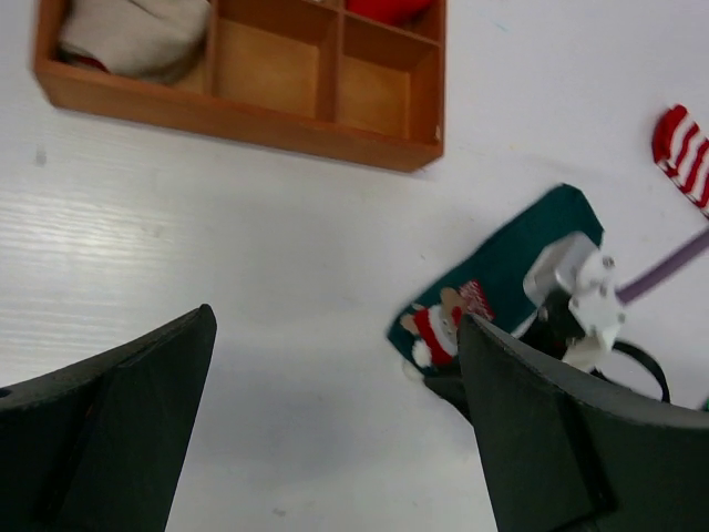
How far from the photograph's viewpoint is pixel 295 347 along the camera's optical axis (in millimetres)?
322

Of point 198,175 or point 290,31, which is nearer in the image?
point 198,175

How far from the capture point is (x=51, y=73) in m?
0.227

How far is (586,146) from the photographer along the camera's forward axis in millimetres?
464

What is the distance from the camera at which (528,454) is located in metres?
0.089

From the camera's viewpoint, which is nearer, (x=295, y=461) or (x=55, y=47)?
(x=55, y=47)

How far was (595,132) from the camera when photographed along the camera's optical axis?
0.471 m

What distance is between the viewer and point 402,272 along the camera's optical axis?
362 mm

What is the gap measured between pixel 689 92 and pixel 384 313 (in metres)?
0.520

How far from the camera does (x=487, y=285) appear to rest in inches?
15.24

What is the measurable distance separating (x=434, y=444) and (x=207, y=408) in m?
0.190

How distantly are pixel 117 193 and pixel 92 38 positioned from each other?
0.296 feet

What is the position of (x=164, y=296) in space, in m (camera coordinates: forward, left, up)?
(0.288, 0.125, -0.018)

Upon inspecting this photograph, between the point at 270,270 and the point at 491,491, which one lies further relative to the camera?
the point at 270,270

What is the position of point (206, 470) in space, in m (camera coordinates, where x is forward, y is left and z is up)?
(0.292, 0.099, -0.137)

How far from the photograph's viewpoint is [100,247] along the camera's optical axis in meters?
0.274

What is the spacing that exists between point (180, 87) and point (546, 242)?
0.346 metres

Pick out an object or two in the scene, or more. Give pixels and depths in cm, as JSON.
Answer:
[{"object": "striped sock", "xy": [678, 150], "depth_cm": 51.6}]
